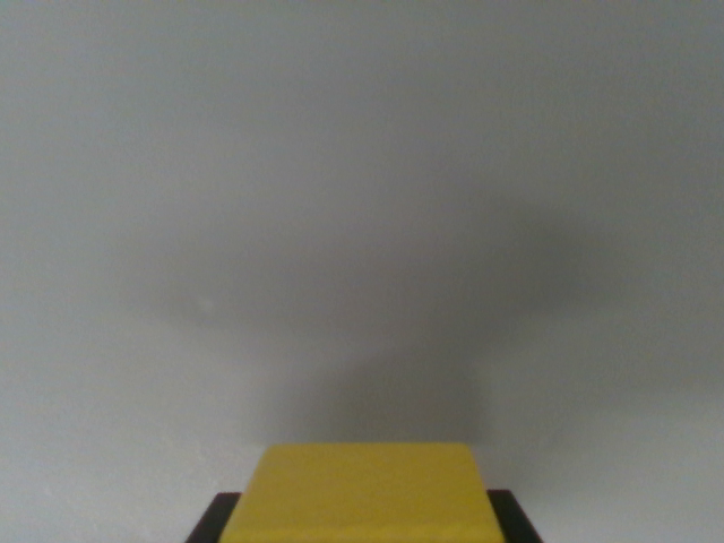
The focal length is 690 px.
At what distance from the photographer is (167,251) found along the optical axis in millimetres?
170

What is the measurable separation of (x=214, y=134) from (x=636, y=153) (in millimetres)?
101

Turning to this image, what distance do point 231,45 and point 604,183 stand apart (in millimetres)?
95

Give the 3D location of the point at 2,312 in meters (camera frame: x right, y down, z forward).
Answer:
(-0.090, 0.008, 0.172)

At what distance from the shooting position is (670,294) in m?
0.168

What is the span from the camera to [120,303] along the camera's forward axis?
0.562 ft

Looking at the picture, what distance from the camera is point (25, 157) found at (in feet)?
0.554

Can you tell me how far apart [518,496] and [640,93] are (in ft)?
0.334

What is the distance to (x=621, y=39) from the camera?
0.164 m

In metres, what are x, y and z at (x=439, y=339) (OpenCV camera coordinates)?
(0.018, 0.015, 0.170)

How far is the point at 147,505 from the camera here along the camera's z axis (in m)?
0.175

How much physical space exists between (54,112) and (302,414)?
0.311 ft

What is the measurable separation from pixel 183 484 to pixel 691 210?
0.141 meters

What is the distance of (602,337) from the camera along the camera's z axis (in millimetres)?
170

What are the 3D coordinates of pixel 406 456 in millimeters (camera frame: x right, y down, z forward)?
(8, 36, 141)

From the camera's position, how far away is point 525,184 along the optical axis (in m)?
0.167

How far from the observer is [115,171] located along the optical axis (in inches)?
6.64

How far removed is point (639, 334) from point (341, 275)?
74 millimetres
